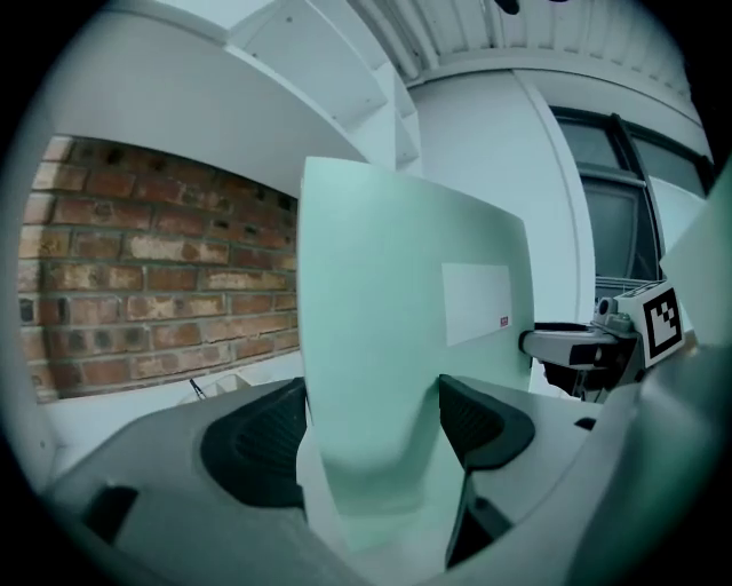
Query: Is the separation between the box at (389, 285) and the camera under 0.04 meters? True or false? Don't guess: give 'n/a' if it isn't shown.
Result: False.
